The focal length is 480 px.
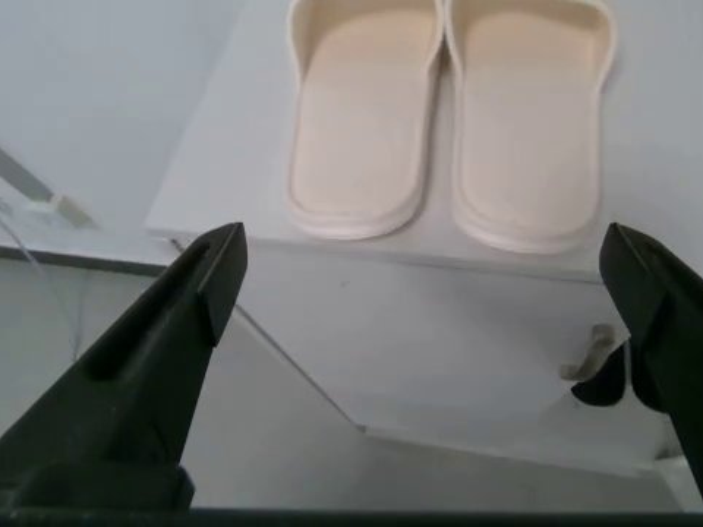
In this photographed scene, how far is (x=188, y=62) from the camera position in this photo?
496 mm

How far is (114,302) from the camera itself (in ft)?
3.827

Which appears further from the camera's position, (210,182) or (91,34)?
(91,34)

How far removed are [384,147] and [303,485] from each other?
0.863 metres

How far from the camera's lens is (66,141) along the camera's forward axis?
0.643 meters

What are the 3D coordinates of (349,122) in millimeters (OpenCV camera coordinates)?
(-1, -95, 323)

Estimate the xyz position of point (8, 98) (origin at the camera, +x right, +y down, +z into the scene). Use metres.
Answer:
(-0.399, -0.193, 0.593)

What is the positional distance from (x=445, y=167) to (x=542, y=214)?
2.62 inches

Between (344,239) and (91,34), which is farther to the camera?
(91,34)

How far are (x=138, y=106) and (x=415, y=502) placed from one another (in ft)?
2.625

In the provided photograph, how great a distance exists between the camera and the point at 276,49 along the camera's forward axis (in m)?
0.382

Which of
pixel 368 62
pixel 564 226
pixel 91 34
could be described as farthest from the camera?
pixel 91 34

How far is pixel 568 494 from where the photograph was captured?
2.846ft

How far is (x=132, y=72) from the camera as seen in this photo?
0.523 meters

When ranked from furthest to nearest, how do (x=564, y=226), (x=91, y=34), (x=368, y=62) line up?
(x=91, y=34), (x=368, y=62), (x=564, y=226)

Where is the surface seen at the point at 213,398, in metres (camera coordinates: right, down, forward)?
(-0.304, 0.300, 1.089)

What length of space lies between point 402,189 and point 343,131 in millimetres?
65

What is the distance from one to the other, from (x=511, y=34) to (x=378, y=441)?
826 mm

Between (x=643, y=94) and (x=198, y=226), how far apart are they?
0.293 metres

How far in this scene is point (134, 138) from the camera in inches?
24.20

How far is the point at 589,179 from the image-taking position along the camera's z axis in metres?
0.268

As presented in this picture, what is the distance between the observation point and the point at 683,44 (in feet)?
1.015

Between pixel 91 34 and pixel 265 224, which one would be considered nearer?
pixel 265 224
